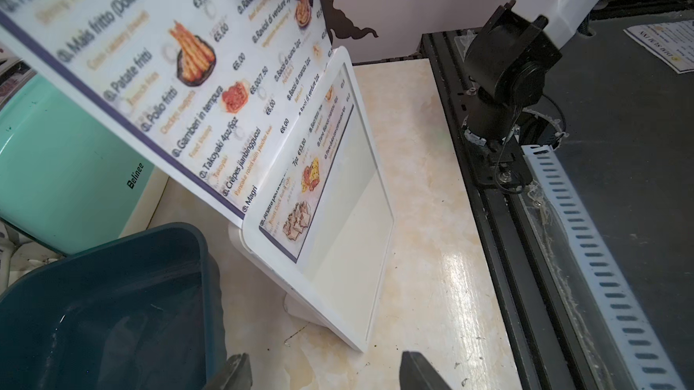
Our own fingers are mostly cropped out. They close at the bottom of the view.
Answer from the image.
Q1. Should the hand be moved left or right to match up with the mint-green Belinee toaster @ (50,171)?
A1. Left, as far as I can tell.

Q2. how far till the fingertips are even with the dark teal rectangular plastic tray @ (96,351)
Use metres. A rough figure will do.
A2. About 0.16 metres along the axis.

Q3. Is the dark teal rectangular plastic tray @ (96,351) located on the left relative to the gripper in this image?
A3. Yes.

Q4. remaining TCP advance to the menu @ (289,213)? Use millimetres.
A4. 82 millimetres along the approach axis.

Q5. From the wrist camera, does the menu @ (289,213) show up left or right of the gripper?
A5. Confirmed: left.

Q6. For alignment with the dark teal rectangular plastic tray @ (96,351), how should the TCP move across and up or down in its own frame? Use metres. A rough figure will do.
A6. Move the gripper 0.27 metres left and 0.19 metres down.

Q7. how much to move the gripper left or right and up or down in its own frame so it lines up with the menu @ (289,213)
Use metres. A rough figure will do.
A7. The alignment correction needed for the menu @ (289,213) in the gripper's own frame is 0.02 metres left and 0.02 metres up.

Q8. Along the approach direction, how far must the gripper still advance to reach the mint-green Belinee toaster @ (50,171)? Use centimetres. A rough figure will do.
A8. 22 centimetres in the pointing direction.

